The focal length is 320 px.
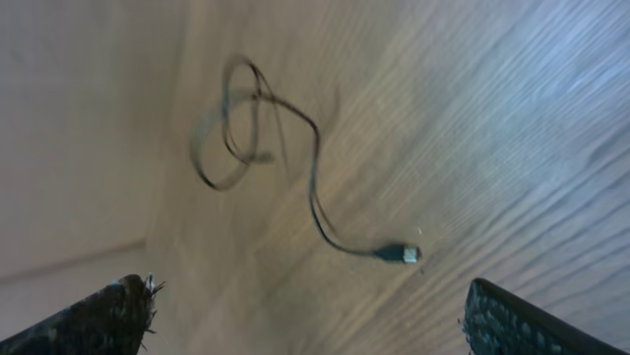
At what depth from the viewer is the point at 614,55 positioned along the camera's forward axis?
0.18 meters

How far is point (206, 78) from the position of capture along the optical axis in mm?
540

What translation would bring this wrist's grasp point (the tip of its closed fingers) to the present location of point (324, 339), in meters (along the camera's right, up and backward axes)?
(0.017, -0.192, -0.345)

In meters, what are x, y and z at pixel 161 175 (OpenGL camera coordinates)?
(-0.382, 0.002, -0.809)

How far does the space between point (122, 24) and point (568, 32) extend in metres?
0.59

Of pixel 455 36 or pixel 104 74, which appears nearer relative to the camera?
pixel 455 36

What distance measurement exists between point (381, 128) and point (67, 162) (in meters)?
0.69

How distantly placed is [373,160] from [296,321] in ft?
0.98

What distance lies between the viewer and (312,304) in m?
0.44

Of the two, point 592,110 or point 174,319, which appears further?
point 174,319

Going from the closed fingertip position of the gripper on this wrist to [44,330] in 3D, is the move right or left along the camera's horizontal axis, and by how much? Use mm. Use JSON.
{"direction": "left", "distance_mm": 51}

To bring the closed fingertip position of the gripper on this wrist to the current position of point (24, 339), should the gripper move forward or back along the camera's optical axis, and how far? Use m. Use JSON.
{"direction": "back", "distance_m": 0.037}

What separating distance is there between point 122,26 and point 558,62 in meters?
0.59

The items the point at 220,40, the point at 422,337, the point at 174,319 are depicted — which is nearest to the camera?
the point at 422,337

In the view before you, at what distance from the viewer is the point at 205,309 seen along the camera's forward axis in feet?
2.54

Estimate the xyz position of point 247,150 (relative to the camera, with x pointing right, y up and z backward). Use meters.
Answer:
(-0.098, 0.039, -0.487)

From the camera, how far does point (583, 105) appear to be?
0.638 feet

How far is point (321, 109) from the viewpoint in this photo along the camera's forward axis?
35.6 centimetres

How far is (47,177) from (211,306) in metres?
0.45

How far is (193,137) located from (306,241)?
0.34 metres

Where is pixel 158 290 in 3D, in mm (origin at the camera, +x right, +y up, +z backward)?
(-517, -386, -1071)

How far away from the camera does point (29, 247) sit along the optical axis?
32.75 inches

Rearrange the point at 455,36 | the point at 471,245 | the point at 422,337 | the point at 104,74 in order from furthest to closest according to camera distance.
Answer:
the point at 104,74 → the point at 422,337 → the point at 471,245 → the point at 455,36

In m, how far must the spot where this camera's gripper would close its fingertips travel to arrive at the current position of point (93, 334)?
0.05

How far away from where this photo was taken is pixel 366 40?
0.30m

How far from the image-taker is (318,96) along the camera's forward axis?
0.36 metres

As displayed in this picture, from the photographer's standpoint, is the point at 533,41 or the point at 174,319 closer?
the point at 533,41
